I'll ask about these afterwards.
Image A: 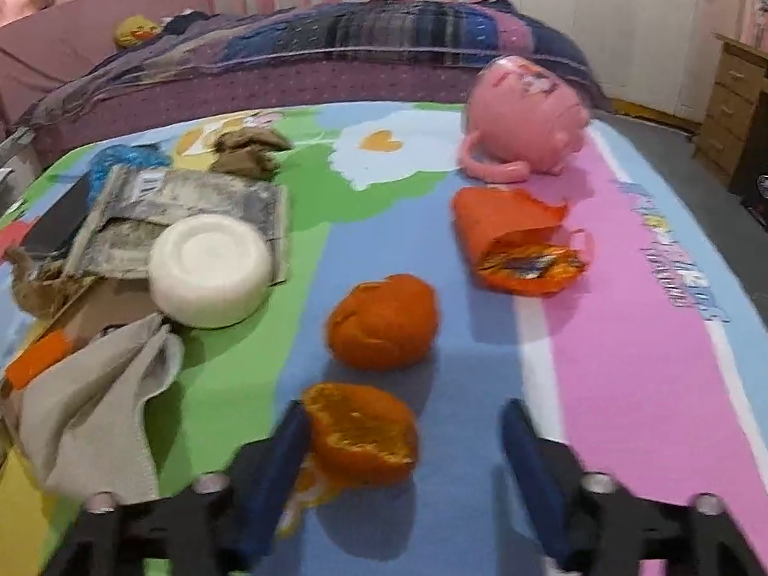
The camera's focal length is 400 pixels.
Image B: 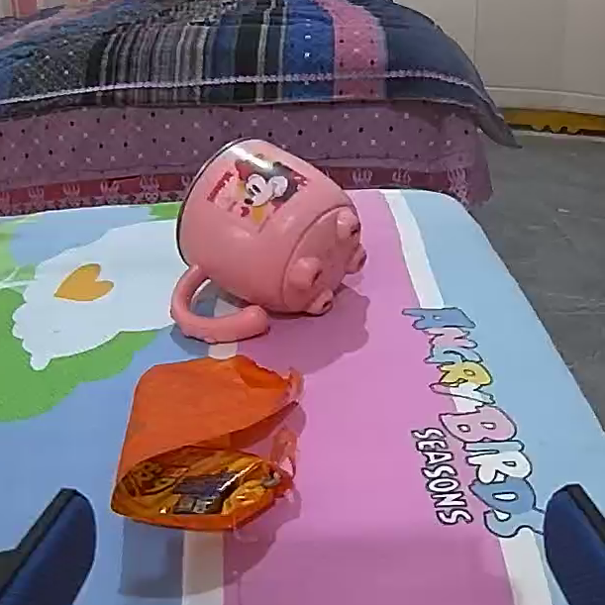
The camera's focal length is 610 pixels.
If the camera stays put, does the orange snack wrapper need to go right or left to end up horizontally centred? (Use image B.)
right

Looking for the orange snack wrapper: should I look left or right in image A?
right

